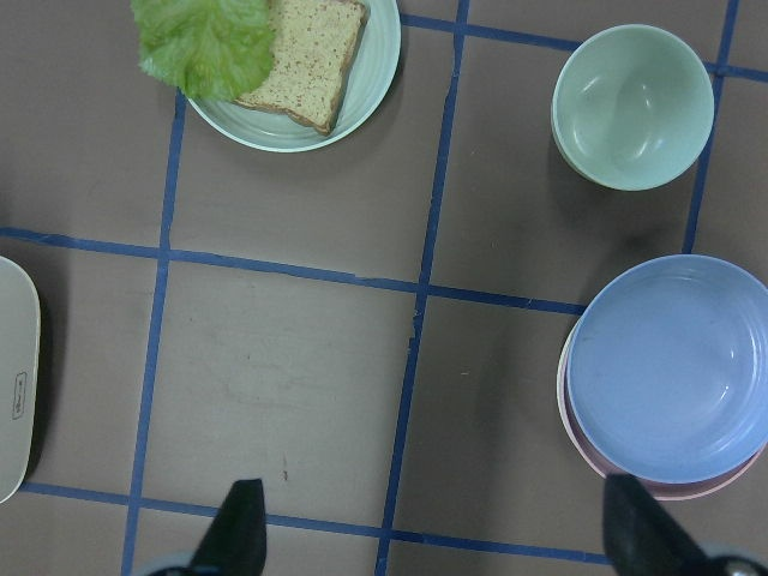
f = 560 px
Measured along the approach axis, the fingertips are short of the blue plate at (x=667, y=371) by 361 mm.
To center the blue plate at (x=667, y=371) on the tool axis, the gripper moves 253 mm right and 58 mm down.
